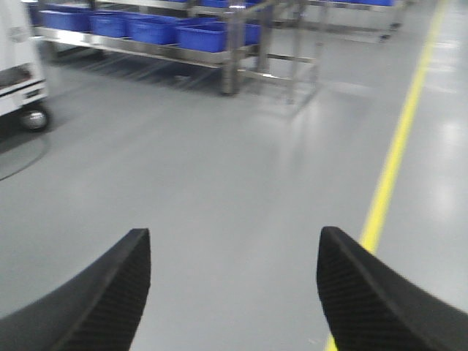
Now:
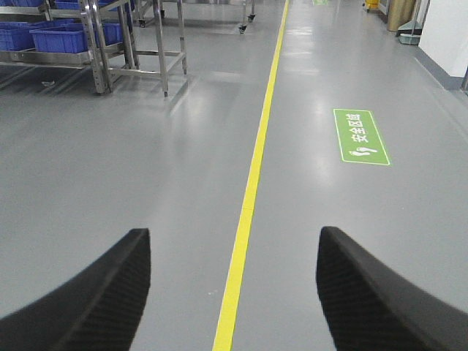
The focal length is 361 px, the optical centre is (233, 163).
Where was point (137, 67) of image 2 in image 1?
[266, 71]
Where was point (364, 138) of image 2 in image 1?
out of view
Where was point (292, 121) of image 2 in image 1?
[433, 152]
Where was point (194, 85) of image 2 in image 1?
[321, 96]
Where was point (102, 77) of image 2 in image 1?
[232, 78]
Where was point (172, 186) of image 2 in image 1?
[284, 205]
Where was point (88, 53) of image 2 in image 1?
[224, 53]
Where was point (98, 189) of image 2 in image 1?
[211, 192]
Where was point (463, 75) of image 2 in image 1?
out of view
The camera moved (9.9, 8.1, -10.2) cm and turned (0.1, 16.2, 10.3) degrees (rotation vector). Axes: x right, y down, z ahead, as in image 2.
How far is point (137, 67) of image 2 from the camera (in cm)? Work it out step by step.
In image 1: (266, 71)
Lens distortion: small
Without the rotation = (266, 71) rotated by (-0.1, -16.2, -10.3) degrees = (146, 75)
Shift in x = 146 - 137 = 9 px, too small to triangulate
Estimated depth: about 345.1 cm
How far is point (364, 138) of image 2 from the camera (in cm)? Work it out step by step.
In image 1: out of view, so can't triangulate
Estimated depth: about 233.3 cm
